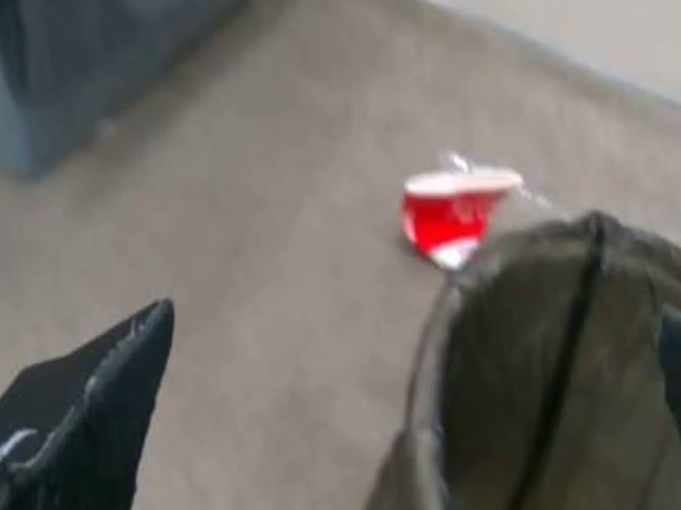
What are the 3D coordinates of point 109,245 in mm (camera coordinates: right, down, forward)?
(-232, -6, 589)

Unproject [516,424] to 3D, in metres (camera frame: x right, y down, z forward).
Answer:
(0.116, 0.083, 0.374)

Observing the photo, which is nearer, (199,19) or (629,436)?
(629,436)

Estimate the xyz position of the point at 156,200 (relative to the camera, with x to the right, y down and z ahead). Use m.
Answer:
(-0.201, -0.044, 0.648)

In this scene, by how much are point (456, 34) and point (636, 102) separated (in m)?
0.35

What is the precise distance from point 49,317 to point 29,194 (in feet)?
0.46

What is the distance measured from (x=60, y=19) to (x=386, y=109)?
0.48 m

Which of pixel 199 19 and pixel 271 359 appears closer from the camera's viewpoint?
pixel 271 359

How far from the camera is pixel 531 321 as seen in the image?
1.081ft

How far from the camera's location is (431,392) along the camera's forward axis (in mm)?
237

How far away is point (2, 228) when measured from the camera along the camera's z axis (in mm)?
574

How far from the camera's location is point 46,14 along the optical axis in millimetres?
497

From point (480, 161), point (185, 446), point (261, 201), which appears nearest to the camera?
point (185, 446)

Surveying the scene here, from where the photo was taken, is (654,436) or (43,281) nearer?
(654,436)

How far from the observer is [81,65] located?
563mm

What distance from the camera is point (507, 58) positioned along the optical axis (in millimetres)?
1086

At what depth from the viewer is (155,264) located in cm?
58.9

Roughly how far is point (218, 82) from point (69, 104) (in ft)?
0.80

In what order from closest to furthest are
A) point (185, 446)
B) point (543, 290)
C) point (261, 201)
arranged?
point (543, 290) → point (185, 446) → point (261, 201)

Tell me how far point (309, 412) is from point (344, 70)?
51.6 cm

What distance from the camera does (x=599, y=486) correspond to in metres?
0.38

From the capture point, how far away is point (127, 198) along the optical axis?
63.9cm

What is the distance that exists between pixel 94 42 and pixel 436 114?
510 millimetres
